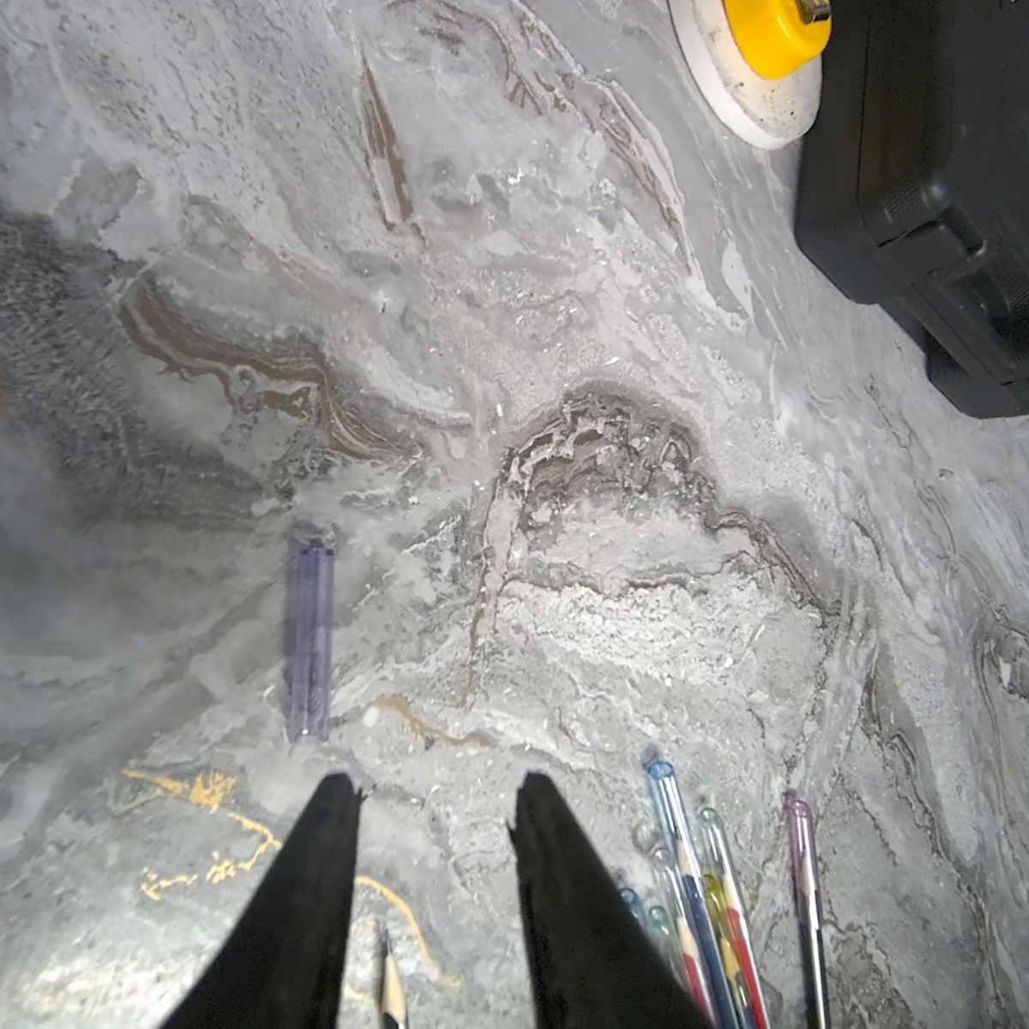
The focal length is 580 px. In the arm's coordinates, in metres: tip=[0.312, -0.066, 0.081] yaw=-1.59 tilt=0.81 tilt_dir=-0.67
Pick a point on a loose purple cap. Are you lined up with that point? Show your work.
Loose purple cap: at (312, 640)
Where the gripper would land, going straight down: (303, 725)
Offset right in the picture: about 0.002 m
Offset up in the picture: about 0.020 m
Picture right, in the arm's axes = (cos(yaw), sin(yaw)) = (cos(-1.59), sin(-1.59)) = (-0.019, -1.000)
Picture up, in the arm's axes = (-sin(yaw), cos(yaw)) = (1.000, -0.019)
Move = offset right * picture right + offset up * picture up = 0.002 * (-0.019, -1.000) + 0.020 * (1.000, -0.019) = (0.020, -0.002) m
New position = tip + move = (0.312, -0.066) + (0.020, -0.002) = (0.332, -0.068) m
Length of the move = sqrt(0.020^2 + (-0.002)^2) = 0.02010 m
Lined up (within 0.02 m)? 0.02010 >= 0.02, so no
